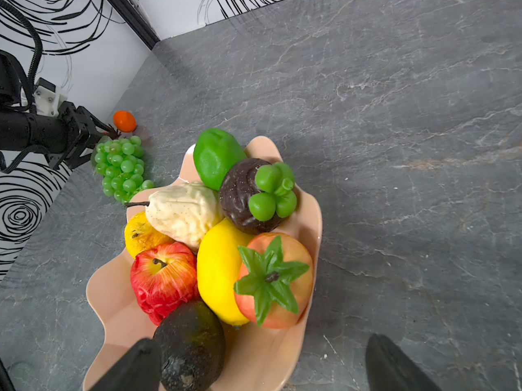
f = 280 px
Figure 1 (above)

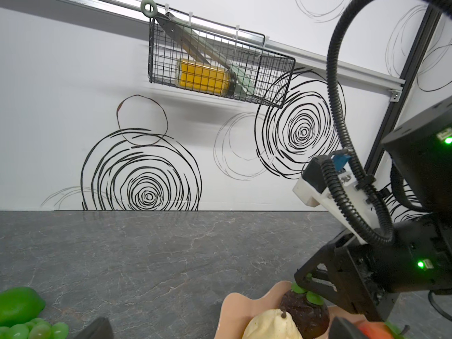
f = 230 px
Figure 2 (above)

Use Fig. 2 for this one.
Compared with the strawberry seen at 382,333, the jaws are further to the left in the image.
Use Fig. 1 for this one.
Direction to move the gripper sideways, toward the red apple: left.
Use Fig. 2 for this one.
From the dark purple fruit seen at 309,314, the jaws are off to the left as seen in the photo.
